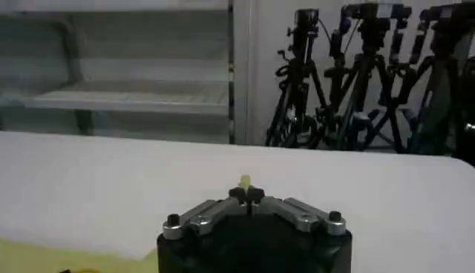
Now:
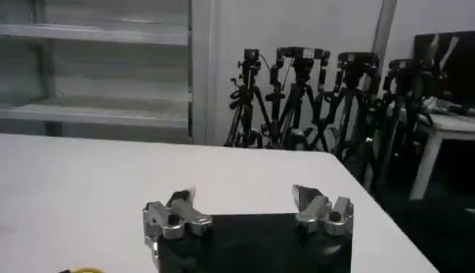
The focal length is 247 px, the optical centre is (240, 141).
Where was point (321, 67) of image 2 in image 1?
[397, 31]
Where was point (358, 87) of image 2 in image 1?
[452, 55]
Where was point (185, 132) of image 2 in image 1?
[225, 119]
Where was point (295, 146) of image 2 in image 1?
[357, 133]
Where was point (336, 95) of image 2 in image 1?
[413, 67]
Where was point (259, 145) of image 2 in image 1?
[313, 133]
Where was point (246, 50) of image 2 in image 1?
[300, 12]
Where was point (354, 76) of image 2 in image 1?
[448, 40]
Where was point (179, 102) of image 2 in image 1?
[218, 82]
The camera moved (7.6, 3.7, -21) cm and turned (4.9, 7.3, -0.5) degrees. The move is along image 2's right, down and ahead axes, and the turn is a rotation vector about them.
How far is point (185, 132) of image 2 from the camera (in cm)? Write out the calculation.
Match in image 1: (225, 119)
Lens distortion: small
Corrected for the turn = (225, 119) rotated by (-4.9, -7.3, 0.5) degrees = (193, 140)
Parallax in x = 193 - 185 = 8 px, too small to triangulate
Depth by eye ≈ 147.5 cm
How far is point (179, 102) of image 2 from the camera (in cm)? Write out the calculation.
Match in image 1: (218, 82)
Lens distortion: small
Corrected for the turn = (218, 82) rotated by (-4.9, -7.3, 0.5) degrees = (187, 103)
Parallax in x = 187 - 179 = 8 px, too small to triangulate
Depth by eye ≈ 144.7 cm
